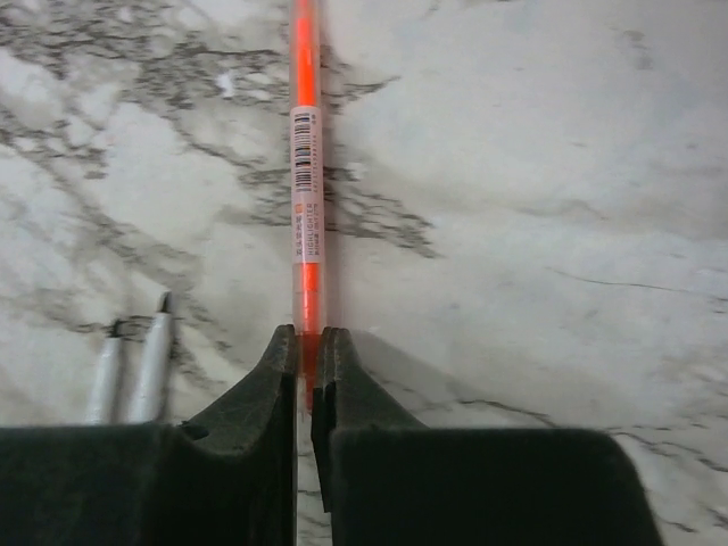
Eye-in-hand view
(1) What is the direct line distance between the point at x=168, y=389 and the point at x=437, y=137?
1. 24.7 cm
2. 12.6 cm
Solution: 2
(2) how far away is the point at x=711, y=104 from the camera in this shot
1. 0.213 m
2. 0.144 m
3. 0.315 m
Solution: 2
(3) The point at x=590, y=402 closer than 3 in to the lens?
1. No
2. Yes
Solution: 1
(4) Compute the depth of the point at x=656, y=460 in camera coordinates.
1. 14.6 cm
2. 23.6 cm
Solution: 1
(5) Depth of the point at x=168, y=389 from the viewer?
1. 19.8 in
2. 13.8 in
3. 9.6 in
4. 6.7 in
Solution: 4
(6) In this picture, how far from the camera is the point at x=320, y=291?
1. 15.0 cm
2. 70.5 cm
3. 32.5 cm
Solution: 1
